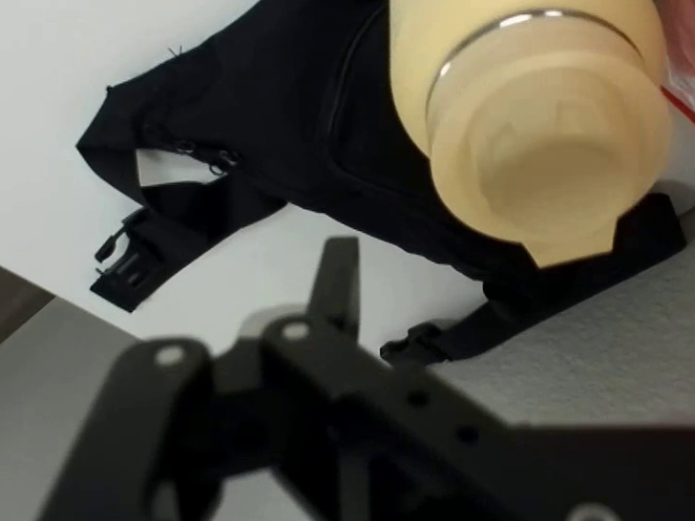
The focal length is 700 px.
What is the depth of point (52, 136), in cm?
45.8
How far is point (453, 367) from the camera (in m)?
0.624
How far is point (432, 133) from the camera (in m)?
0.205
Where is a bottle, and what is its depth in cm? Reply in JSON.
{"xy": [526, 62], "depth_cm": 18.1}
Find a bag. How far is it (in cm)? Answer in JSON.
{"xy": [267, 103], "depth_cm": 38.9}
